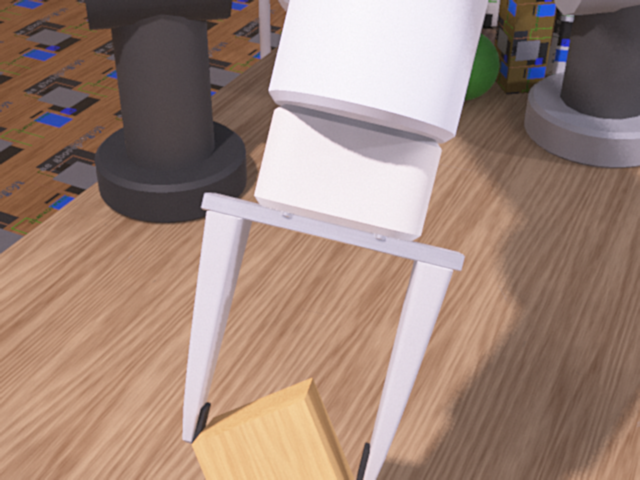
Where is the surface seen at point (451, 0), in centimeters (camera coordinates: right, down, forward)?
(4.3, -7.9, 30.5)

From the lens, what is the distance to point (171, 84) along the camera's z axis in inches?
26.82

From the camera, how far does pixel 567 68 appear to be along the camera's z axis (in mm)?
811

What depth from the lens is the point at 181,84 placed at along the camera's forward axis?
0.69 m

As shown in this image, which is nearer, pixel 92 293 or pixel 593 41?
pixel 92 293

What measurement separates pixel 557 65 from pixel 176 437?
0.58 m

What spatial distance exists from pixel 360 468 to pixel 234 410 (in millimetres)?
57

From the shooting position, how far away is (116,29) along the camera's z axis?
2.192 feet

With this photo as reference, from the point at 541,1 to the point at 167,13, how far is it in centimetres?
38.5

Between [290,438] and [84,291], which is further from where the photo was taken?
[84,291]

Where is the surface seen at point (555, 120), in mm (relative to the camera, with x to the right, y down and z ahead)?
(204, -103, 799)

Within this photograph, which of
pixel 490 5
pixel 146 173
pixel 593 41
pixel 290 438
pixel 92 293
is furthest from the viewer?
pixel 490 5

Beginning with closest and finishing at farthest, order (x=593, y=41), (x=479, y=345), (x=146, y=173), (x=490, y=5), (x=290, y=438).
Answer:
(x=290, y=438), (x=479, y=345), (x=146, y=173), (x=593, y=41), (x=490, y=5)

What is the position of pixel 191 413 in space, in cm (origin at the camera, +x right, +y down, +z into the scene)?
(-4.6, 6.3, 33.4)

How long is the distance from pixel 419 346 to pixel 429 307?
14 mm

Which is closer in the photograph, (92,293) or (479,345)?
(479,345)

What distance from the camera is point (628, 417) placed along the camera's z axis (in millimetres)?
558

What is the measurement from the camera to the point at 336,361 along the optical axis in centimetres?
59.6

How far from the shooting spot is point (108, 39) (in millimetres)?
2958

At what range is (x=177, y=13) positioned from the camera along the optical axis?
25.66 inches

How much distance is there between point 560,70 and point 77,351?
0.58 m

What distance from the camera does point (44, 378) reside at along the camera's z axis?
581 mm

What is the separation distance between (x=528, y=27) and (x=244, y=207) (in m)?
0.62
